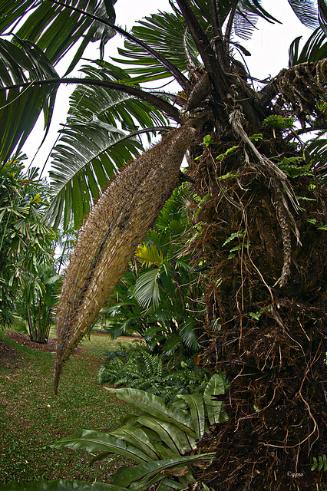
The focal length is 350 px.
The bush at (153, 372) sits 3.4 m from the camera.
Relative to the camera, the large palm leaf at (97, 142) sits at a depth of 1.9 m.
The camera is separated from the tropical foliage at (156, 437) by 1.7 m.
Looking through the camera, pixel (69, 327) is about 0.8 m away.
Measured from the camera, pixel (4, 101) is 1.3 m away.
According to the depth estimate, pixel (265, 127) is 1.3 m from the camera.
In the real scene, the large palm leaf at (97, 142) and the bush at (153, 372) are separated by 2.3 m, point to point.
